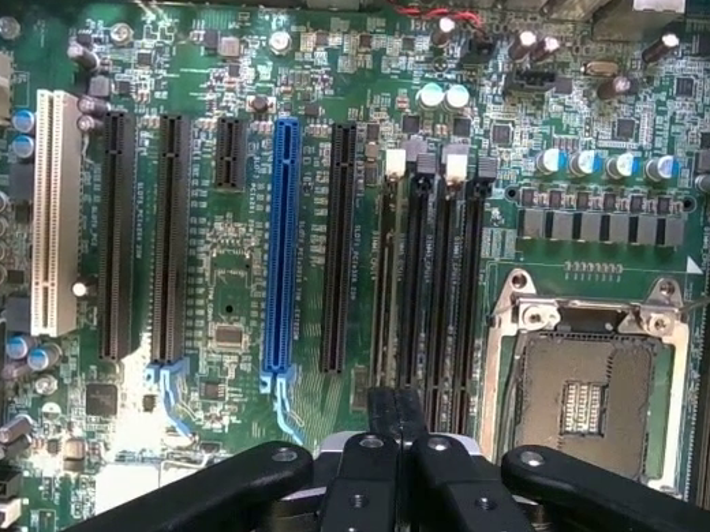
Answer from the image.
> At which pixel can you see the processor socket, and how far away, in cm? Write 'none' for anything that's not in the picture.
(587, 399), 20.3 cm
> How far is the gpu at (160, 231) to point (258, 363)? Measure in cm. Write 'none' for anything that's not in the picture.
none
